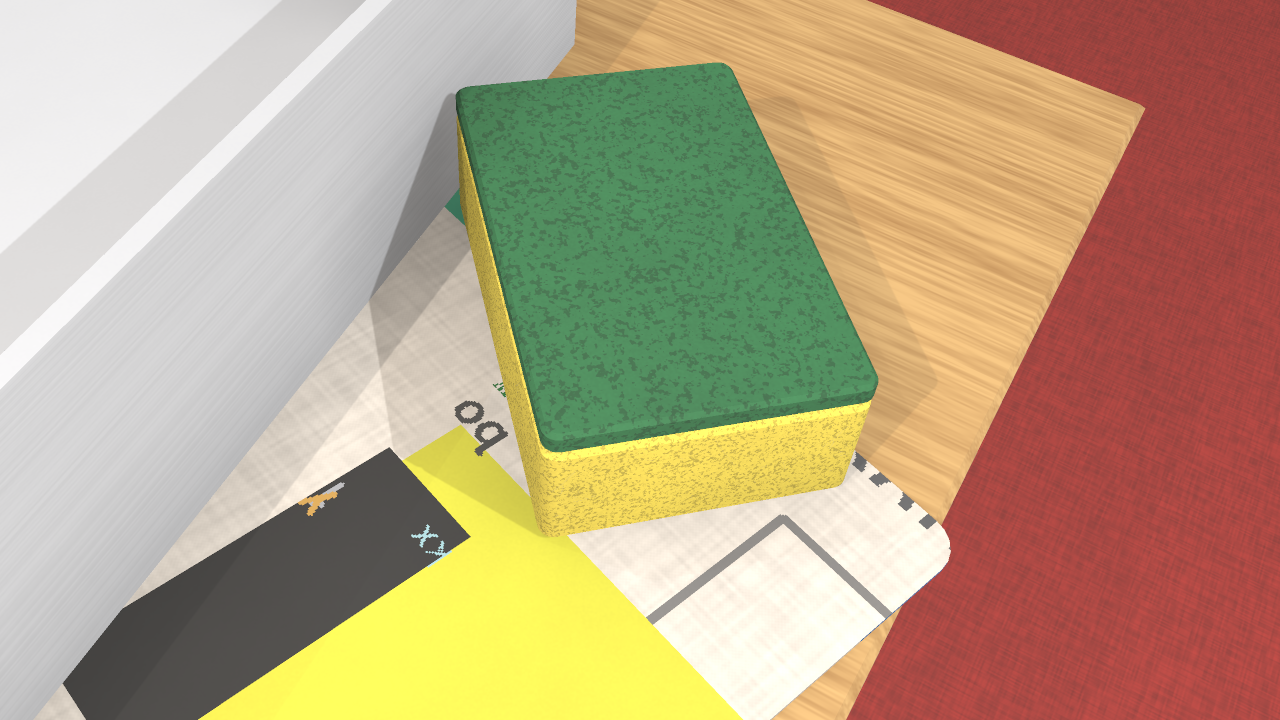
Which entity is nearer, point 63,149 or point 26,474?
point 26,474

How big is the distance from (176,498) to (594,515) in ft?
0.286

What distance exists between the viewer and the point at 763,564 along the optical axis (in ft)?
0.909

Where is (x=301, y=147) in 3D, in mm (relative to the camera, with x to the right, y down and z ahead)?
(-69, -44, 259)

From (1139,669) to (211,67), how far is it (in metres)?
1.082

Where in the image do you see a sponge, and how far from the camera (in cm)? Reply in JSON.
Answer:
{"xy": [653, 298], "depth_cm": 27.3}

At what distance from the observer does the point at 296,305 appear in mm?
282

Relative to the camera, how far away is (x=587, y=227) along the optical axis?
285 millimetres

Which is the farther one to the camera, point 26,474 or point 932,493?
point 932,493

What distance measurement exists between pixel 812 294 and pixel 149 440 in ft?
0.459

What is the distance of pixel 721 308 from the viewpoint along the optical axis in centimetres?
27.2

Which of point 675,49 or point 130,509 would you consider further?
point 675,49

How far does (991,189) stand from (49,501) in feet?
0.852

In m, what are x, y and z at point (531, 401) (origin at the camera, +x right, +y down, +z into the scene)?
(-0.022, 0.008, 0.256)

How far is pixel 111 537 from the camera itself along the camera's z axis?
0.245 m

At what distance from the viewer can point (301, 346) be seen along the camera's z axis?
29.1 cm

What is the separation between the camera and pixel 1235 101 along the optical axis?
5.805ft

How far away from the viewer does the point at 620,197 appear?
292 mm
